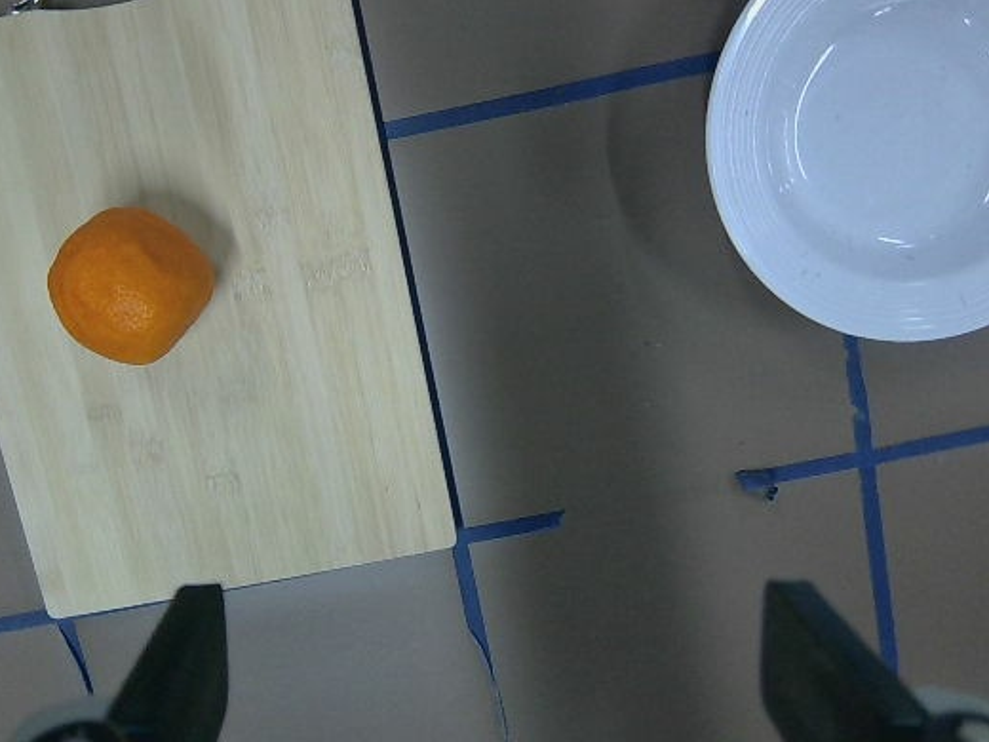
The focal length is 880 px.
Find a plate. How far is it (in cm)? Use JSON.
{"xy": [866, 122], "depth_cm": 47.4}
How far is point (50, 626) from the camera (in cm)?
52.6
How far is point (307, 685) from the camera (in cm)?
53.4
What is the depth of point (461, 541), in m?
0.518
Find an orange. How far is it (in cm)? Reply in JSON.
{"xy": [132, 280], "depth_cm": 42.2}
